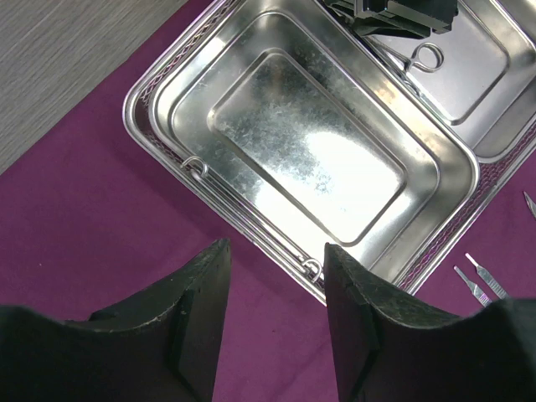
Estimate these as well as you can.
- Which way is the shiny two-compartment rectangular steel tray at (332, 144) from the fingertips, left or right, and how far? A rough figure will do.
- Right: 5 cm
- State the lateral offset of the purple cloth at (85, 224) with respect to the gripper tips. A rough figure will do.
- Left: 16 cm
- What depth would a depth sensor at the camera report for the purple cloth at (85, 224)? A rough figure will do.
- 30 cm
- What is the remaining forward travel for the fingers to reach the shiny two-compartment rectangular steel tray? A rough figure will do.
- 17 cm
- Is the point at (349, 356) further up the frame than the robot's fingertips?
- No
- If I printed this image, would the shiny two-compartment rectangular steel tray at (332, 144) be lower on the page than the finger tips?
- No
